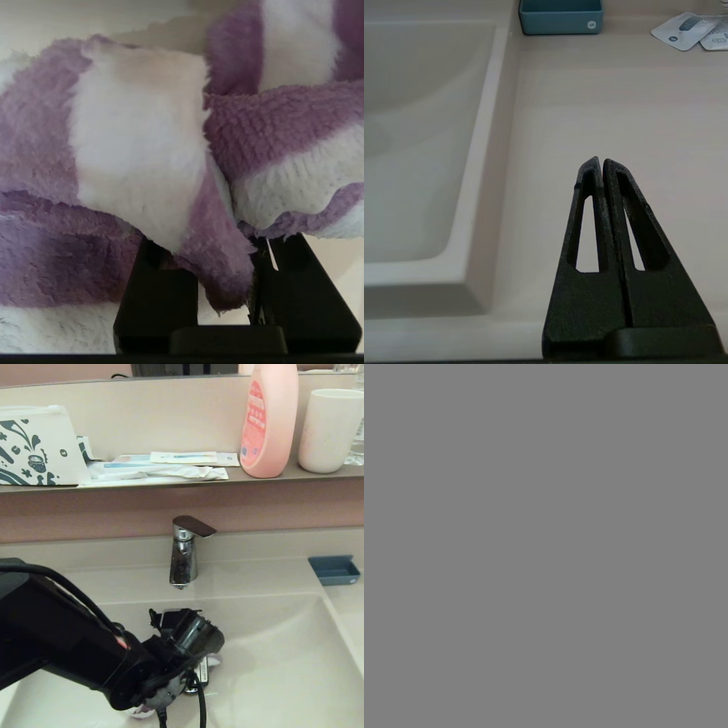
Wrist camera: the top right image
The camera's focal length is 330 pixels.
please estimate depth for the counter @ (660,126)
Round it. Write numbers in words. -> fourteen inches
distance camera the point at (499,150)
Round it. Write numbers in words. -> twelve inches
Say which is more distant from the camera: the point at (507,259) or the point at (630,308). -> the point at (507,259)
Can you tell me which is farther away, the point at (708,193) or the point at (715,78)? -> the point at (715,78)
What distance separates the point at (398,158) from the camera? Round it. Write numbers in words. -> seventeen inches
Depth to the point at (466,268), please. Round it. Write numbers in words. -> eight inches
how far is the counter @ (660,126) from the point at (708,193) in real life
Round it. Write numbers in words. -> four inches
